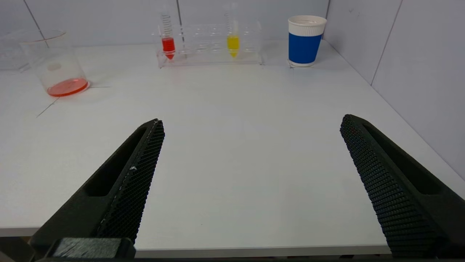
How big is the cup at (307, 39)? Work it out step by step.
Physical span ≈ 11.0 cm
Endpoints: (307, 15), (307, 66)
Apparent span = 66 − 15 = 51 px
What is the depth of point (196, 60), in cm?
55.0
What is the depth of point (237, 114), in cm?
38.1
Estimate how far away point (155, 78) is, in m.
0.495
